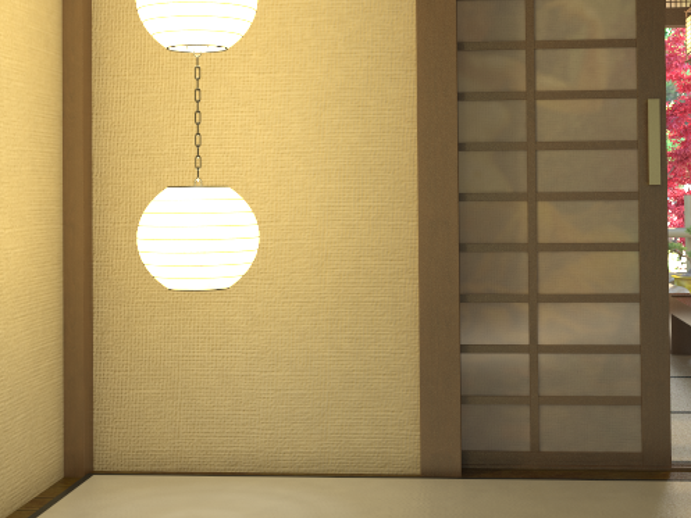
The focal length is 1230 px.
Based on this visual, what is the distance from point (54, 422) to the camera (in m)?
4.27

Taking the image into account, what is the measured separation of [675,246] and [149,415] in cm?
803

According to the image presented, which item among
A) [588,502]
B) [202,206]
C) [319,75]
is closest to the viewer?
[202,206]

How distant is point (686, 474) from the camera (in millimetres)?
4279

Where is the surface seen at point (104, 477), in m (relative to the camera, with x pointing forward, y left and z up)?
(4.31, 0.82, -0.74)

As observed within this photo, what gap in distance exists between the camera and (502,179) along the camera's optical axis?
4.38 metres

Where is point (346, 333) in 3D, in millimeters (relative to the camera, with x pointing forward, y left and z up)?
(4332, -5, -260)

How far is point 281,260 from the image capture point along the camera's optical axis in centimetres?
434

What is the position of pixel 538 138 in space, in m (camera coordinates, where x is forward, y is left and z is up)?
(4.36, -0.69, 0.43)

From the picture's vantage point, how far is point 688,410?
544 cm

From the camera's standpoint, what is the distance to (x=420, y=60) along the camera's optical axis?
4.21 metres

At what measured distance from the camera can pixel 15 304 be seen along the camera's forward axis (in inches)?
153

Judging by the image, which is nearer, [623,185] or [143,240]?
[143,240]

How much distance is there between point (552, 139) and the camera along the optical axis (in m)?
4.35

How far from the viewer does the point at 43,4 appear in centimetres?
409

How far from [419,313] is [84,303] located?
1.16m

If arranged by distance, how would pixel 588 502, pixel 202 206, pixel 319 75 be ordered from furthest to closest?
pixel 319 75 → pixel 588 502 → pixel 202 206

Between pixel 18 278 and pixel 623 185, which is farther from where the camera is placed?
pixel 623 185

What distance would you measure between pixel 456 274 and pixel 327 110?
73 cm

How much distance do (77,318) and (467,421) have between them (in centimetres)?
142

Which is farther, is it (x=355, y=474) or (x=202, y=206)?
(x=355, y=474)

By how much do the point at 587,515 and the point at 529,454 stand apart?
698 mm

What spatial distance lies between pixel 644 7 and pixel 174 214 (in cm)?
188
